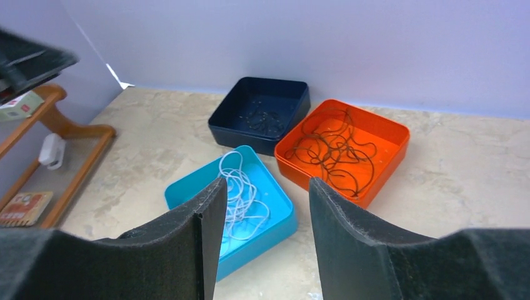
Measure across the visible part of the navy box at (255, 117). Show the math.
Actual size ~ 20.8 cm
Edges: (232, 147), (286, 80)
Size in the image = sqrt((286 - 232)**2 + (147 - 80)**2) = 86 px
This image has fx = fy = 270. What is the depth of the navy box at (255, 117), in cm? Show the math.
Depth = focal length * actual size / size in the image = 270 * 20.8 / 86 = 65.3 cm
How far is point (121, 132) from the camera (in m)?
0.738
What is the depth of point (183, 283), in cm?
7.3
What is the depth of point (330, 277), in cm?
9.4
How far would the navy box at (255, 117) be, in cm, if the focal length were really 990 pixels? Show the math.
Depth = focal length * actual size / size in the image = 990 * 20.8 / 86 = 239.4 cm
